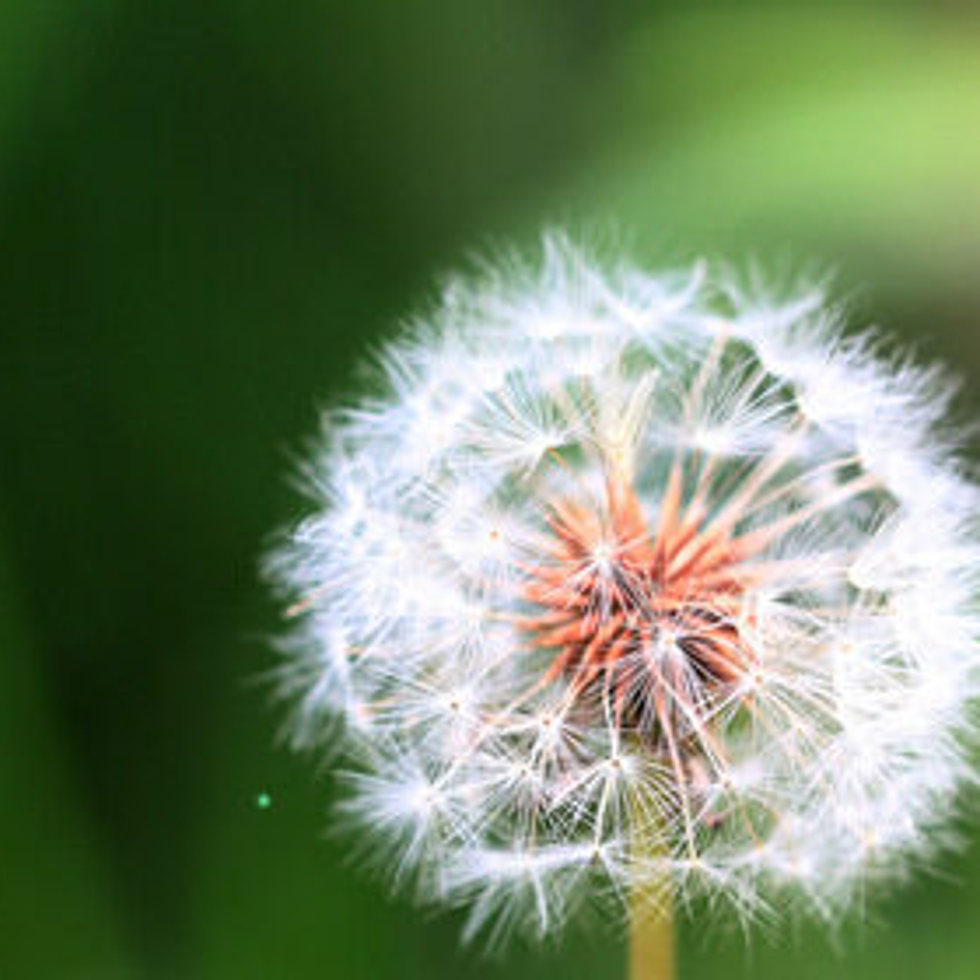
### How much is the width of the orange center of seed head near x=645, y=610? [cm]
1.2 centimetres.

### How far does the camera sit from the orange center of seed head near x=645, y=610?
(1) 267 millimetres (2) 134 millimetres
(2) 134 millimetres

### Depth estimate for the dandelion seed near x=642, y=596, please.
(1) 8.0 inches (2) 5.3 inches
(2) 5.3 inches

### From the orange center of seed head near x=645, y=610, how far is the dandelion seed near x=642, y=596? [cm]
0.1 centimetres.

